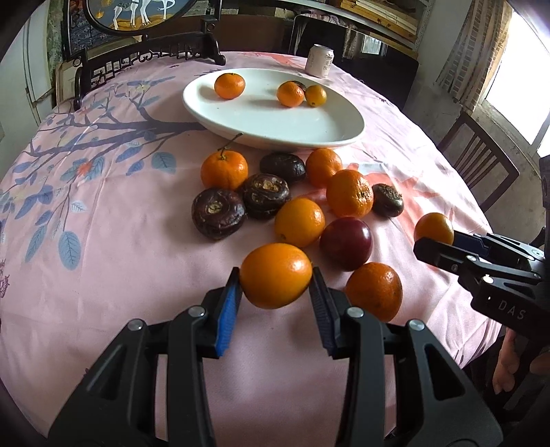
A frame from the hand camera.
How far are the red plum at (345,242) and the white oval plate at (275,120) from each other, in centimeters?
19.7
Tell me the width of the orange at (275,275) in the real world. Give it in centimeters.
3.9
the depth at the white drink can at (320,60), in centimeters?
42.1
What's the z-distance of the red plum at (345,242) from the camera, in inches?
5.4
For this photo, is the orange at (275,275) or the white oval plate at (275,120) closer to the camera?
orange
